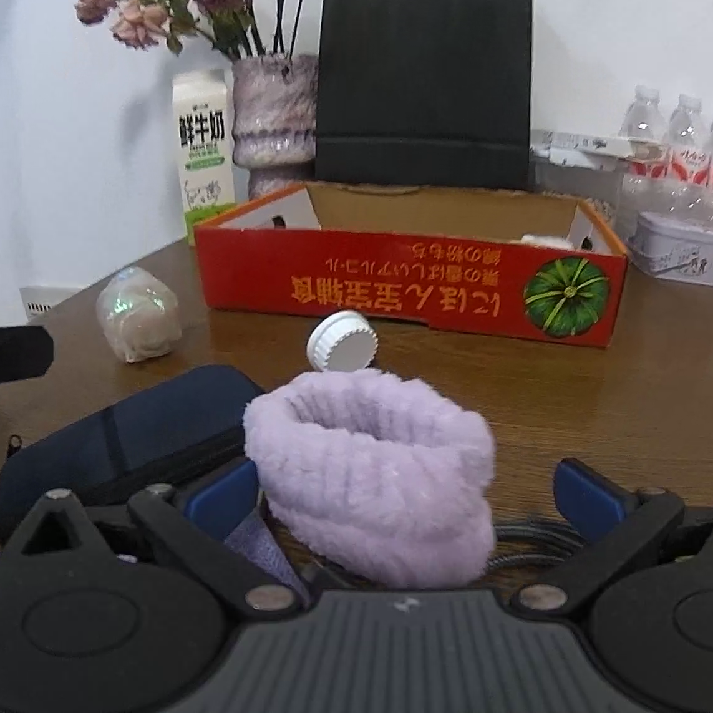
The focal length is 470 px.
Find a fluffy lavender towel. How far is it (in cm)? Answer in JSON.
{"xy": [374, 469], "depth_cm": 11.4}
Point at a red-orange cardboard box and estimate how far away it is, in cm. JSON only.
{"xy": [443, 258], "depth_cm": 30.5}
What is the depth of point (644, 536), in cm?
6.9
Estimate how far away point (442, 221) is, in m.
0.514
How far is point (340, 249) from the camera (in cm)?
31.6
